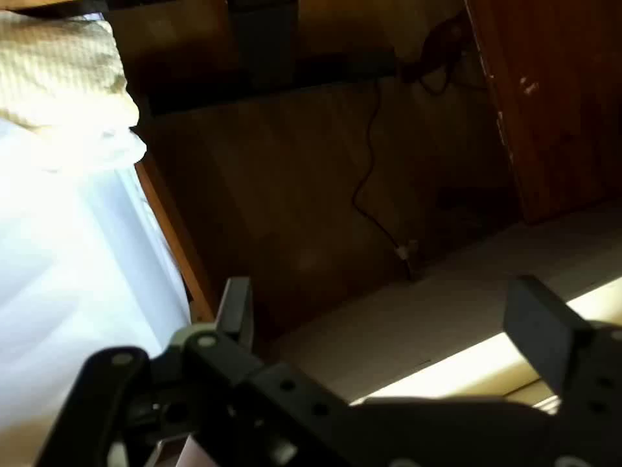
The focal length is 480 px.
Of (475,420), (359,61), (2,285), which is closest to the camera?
(475,420)

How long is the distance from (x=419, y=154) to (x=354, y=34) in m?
0.299

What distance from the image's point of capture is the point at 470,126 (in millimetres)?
1092

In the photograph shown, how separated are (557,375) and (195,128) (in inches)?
40.03

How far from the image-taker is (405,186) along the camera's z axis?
1.107 m

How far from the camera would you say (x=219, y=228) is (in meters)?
1.088

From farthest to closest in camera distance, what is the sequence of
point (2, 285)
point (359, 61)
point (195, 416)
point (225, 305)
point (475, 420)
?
point (359, 61), point (2, 285), point (225, 305), point (195, 416), point (475, 420)

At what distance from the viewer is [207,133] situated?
3.480 ft

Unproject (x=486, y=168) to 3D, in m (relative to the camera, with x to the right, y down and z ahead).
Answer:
(0.402, -0.150, 1.111)

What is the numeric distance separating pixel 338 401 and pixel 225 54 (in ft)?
3.211

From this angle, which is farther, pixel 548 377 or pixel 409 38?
pixel 409 38

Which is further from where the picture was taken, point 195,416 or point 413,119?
point 413,119

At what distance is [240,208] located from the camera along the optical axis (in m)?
1.086

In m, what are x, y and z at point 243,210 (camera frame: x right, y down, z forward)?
(-0.156, -0.053, 1.087)

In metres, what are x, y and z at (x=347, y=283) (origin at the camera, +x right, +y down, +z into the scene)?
(0.085, 0.119, 1.123)

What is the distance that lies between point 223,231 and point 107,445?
102.2 centimetres

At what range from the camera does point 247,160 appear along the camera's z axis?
1.073 m

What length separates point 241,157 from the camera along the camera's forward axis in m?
1.072

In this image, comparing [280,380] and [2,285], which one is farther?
[2,285]

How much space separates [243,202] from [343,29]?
0.430 m

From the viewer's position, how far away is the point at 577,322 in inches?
5.13

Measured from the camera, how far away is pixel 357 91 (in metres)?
1.062

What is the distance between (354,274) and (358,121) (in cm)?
35.2
